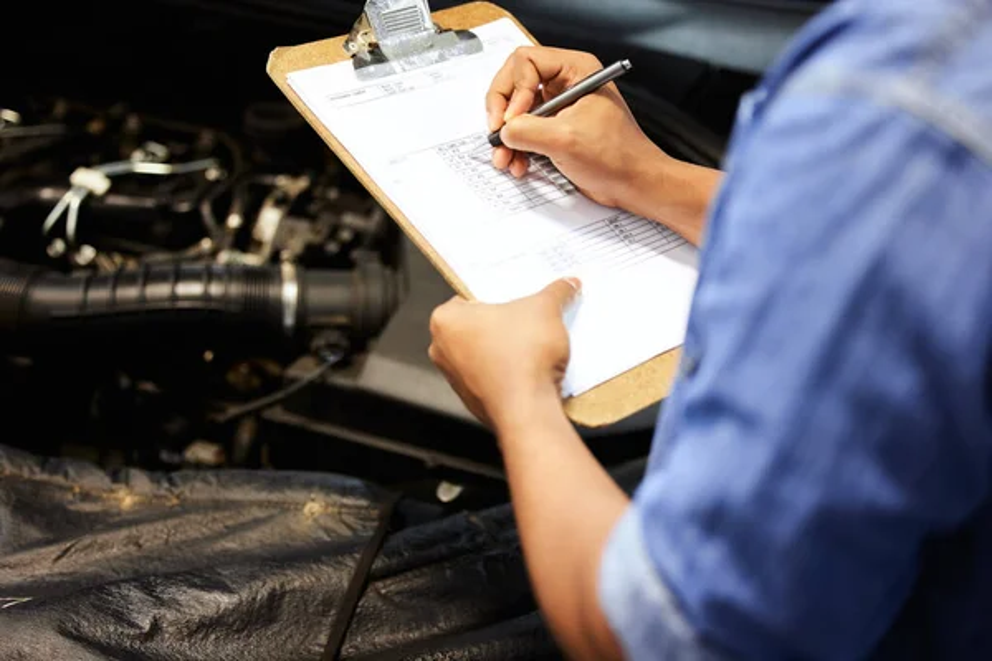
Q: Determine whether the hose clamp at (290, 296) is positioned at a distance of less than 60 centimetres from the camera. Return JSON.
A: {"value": false}
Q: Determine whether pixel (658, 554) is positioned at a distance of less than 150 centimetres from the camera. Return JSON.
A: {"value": true}
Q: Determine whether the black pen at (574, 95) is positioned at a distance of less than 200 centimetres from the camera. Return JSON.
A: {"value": true}
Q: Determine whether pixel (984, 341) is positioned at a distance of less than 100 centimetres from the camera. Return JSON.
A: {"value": true}
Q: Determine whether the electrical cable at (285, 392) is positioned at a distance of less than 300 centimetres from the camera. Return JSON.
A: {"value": true}
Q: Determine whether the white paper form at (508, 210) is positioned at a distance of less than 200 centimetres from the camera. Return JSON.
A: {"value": true}
